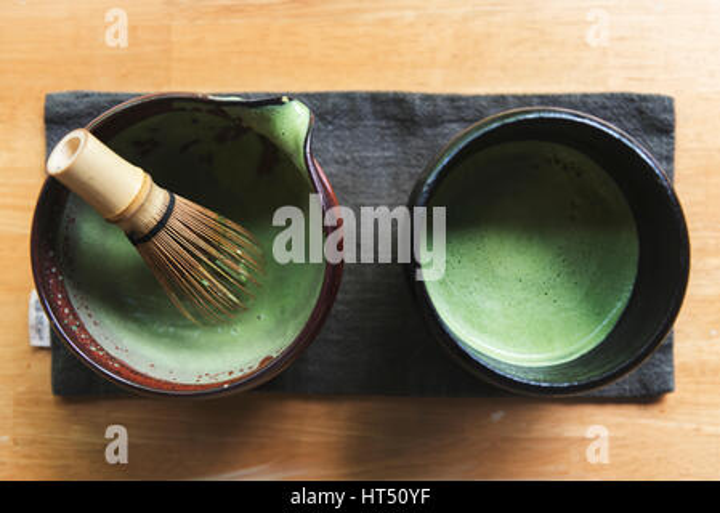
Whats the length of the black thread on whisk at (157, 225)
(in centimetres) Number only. 2.5
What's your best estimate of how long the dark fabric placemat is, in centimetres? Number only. 29.0
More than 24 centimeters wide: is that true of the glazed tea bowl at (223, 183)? nope
